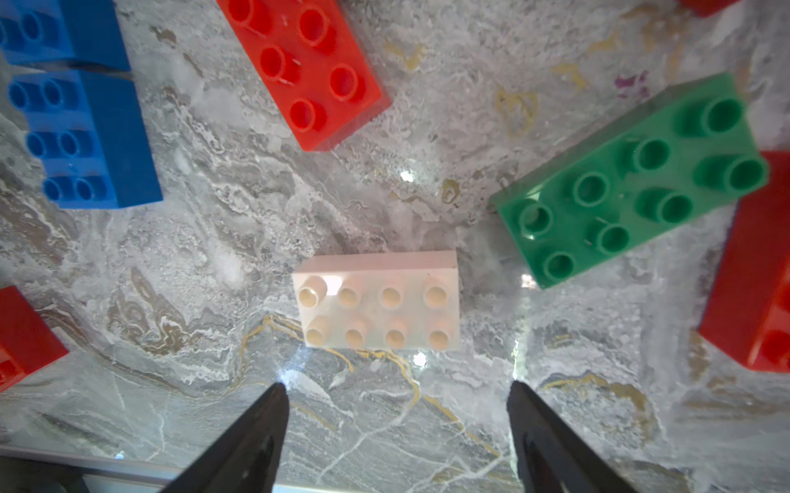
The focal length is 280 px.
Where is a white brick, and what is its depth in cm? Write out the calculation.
Pixel: (378, 299)
Endpoints: (297, 306), (459, 299)
Size in the image = √((459 - 297)² + (306 - 299)²) = 162 px
Physical size ≈ 6.3 cm
Distance = focal length × physical size / size in the image = 280 × 6.3 / 162 = 10.9 cm
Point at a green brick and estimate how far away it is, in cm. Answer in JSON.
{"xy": [632, 180], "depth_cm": 8.0}
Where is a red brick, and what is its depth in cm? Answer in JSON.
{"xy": [308, 63], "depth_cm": 8.6}
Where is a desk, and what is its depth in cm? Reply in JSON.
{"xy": [193, 256], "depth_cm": 13.7}
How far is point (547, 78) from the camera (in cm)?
9.3
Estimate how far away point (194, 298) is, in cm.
14.4
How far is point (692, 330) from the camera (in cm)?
10.7
